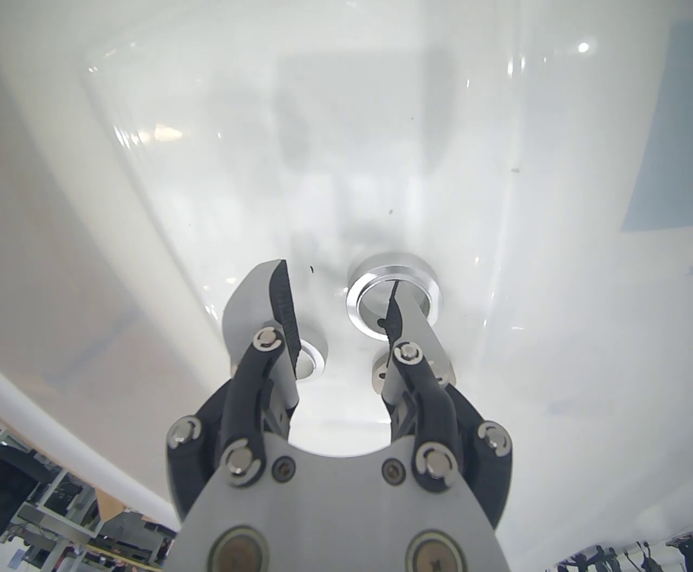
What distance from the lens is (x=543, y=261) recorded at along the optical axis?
12.5cm

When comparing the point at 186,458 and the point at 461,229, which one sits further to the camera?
the point at 461,229

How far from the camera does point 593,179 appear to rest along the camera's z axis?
10.1 cm

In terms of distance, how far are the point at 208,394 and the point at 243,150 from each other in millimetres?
204

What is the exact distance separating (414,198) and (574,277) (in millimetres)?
93

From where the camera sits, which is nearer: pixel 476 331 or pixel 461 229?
pixel 461 229

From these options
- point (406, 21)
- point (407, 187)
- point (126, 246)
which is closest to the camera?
point (406, 21)

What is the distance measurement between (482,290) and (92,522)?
5015mm

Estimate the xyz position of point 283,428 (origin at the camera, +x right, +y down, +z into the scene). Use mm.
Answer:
(-17, 44, 81)

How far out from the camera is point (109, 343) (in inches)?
6.06

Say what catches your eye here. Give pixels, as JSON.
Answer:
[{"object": "ring", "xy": [419, 270]}]

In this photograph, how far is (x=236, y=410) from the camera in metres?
0.069

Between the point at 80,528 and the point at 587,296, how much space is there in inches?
183.72

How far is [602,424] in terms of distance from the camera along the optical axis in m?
0.195

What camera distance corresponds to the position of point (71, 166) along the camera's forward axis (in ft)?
0.409

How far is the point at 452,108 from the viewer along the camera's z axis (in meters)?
0.097

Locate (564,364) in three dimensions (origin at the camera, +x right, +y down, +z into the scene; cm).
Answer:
(14.7, 4.8, 15.9)

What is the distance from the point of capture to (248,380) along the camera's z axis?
7.6 centimetres
